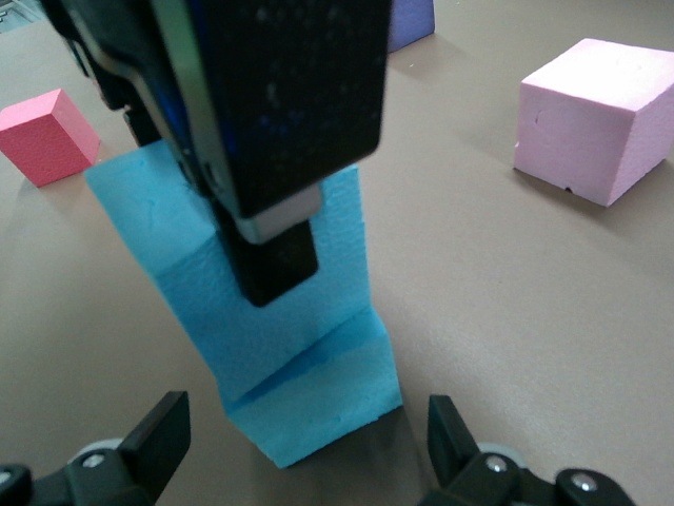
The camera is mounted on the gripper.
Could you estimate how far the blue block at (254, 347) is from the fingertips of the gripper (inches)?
I estimate 2.2 in.
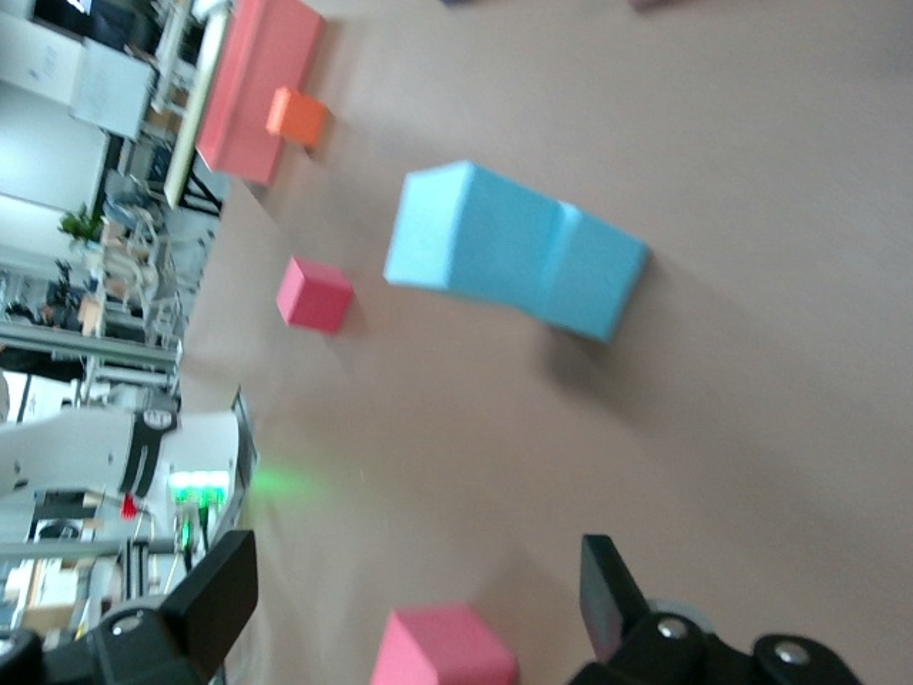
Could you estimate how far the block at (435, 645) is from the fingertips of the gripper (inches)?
I estimate 7.3 in.
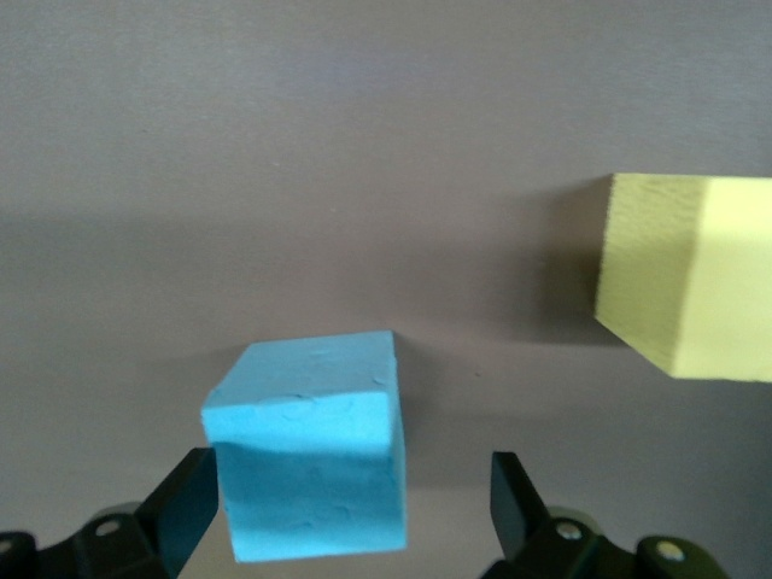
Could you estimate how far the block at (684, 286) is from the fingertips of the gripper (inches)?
I estimate 4.6 in.
